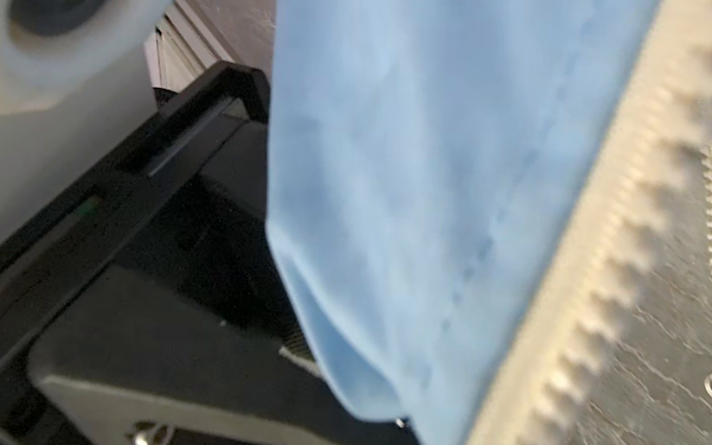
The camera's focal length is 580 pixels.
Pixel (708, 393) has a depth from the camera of 18 centimetres.
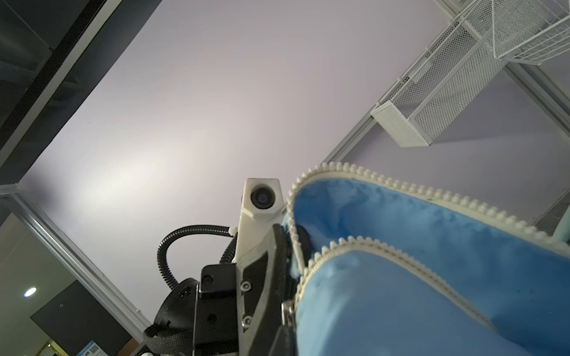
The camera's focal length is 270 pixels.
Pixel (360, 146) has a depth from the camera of 63 centimetres.
